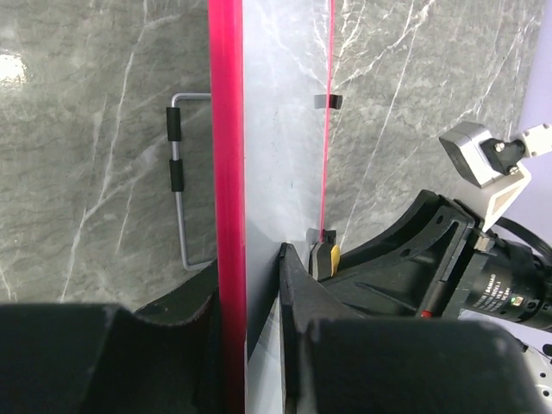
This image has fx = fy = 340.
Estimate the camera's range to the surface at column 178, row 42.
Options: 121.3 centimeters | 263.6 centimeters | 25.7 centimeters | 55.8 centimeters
25.7 centimeters
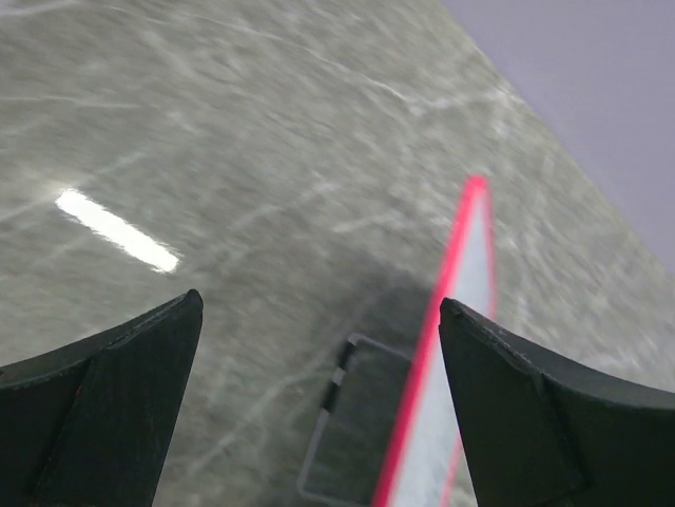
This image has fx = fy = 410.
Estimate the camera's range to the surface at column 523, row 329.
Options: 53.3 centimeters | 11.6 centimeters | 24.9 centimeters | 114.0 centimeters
53.3 centimeters
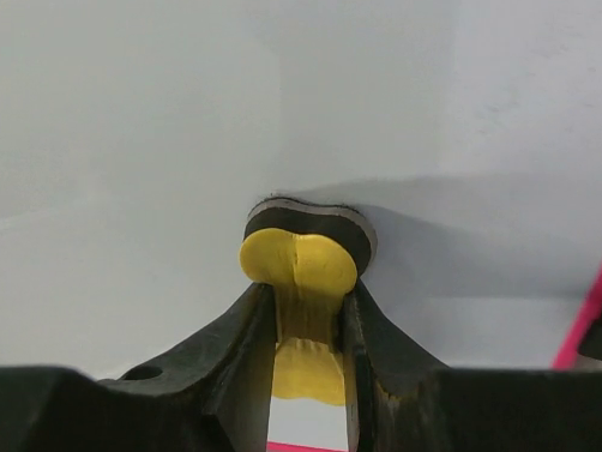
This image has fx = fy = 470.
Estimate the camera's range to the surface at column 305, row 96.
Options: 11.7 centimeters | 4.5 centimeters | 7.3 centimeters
11.7 centimeters
